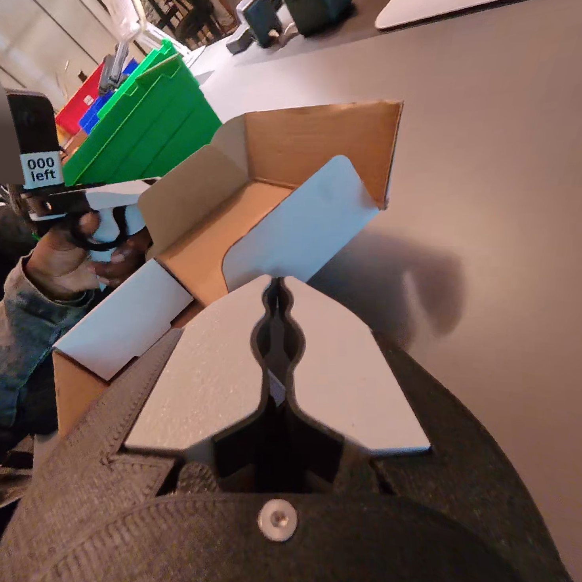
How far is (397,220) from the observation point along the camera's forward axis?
0.680ft

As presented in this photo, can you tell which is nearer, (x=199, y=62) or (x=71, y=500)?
(x=71, y=500)

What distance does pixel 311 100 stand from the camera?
36.1 centimetres

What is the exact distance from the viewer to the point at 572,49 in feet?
0.66

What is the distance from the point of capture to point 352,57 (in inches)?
14.02

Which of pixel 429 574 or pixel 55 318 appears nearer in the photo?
pixel 429 574

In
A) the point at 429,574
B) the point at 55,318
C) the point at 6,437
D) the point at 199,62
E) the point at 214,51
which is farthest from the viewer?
the point at 199,62

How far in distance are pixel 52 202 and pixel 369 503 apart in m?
0.29

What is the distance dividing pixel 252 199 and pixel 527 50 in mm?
204

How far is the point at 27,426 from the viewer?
1.029ft

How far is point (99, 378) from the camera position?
0.842 feet

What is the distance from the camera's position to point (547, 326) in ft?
0.44

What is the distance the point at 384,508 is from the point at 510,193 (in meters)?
0.18

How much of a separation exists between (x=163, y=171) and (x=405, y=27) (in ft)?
1.04

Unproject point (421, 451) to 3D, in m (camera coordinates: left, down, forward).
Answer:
(-0.026, 0.032, 0.065)

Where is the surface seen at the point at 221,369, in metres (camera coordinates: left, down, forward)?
(0.018, 0.020, 0.081)

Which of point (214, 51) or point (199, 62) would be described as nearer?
point (214, 51)

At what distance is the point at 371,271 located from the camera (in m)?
0.20

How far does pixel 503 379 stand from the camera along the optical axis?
5.25 inches

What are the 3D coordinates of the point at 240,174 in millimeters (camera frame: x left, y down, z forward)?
(41, -90, 250)

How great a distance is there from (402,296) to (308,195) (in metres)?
0.08

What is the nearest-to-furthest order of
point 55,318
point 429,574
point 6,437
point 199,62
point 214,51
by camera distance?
1. point 429,574
2. point 55,318
3. point 6,437
4. point 214,51
5. point 199,62

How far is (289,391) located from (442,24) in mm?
358
